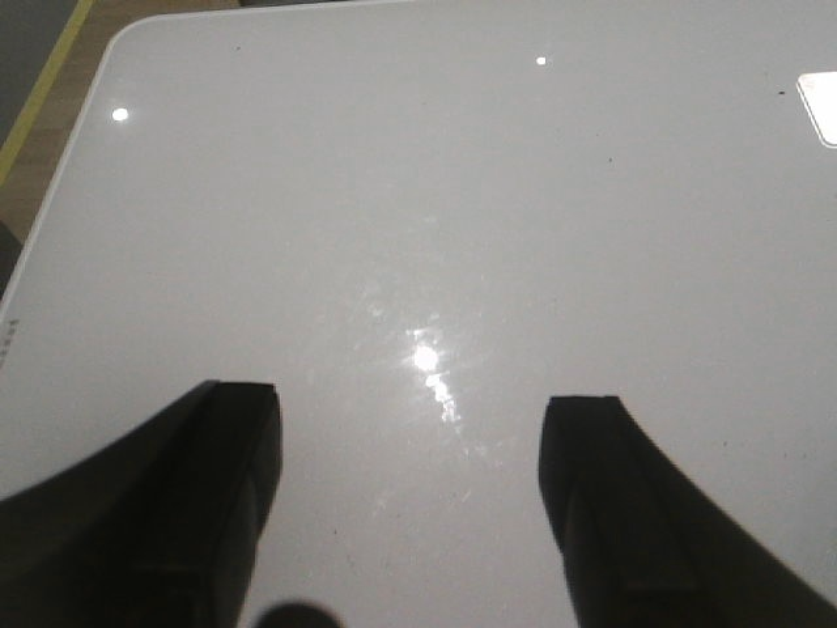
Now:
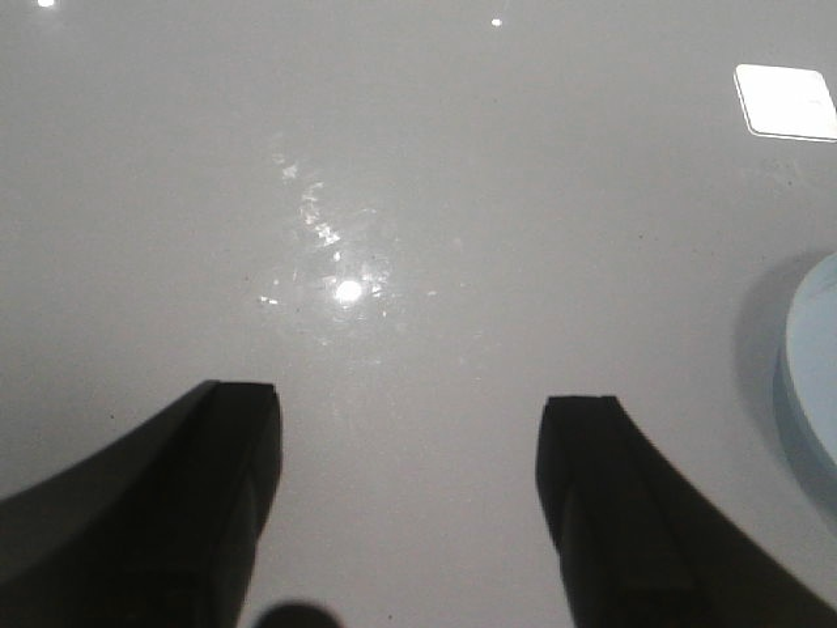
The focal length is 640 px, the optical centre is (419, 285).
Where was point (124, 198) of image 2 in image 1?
hidden
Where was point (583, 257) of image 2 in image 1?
hidden
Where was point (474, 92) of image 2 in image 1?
[528, 290]
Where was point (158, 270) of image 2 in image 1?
hidden
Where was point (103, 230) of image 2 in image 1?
hidden
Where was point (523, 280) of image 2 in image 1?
hidden
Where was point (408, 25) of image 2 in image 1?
[456, 223]
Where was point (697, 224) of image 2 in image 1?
[781, 422]
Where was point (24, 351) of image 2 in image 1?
out of view
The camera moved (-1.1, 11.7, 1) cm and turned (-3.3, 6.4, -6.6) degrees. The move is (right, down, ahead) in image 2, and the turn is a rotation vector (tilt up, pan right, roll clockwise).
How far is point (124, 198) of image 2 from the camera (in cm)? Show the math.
In image 1: hidden, so can't triangulate
Depth ~ 38.0 cm
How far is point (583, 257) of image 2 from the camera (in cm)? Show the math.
In image 1: hidden, so can't triangulate
Depth ~ 38.0 cm
